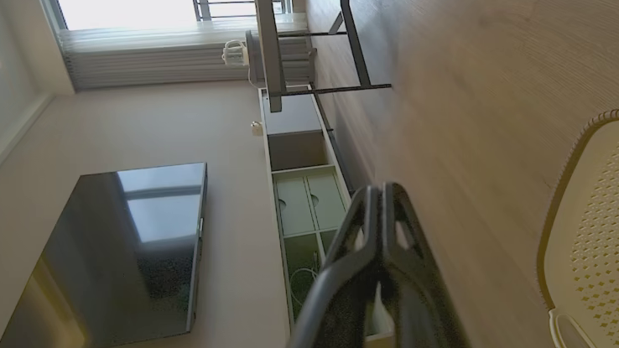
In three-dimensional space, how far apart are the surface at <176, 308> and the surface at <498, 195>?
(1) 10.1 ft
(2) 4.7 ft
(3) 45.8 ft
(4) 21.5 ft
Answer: (2) 4.7 ft
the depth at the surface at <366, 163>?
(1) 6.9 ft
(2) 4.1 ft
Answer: (1) 6.9 ft
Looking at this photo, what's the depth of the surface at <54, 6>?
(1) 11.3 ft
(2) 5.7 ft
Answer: (1) 11.3 ft
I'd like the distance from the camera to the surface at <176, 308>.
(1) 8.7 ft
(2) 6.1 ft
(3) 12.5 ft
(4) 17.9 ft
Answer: (2) 6.1 ft
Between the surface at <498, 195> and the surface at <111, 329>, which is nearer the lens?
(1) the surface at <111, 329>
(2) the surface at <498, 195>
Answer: (2) the surface at <498, 195>
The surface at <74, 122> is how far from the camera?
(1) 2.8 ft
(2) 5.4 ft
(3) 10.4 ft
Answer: (3) 10.4 ft
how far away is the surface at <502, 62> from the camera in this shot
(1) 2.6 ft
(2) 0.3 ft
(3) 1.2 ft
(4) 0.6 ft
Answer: (1) 2.6 ft
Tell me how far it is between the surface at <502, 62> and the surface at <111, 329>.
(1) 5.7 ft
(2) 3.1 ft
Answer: (1) 5.7 ft
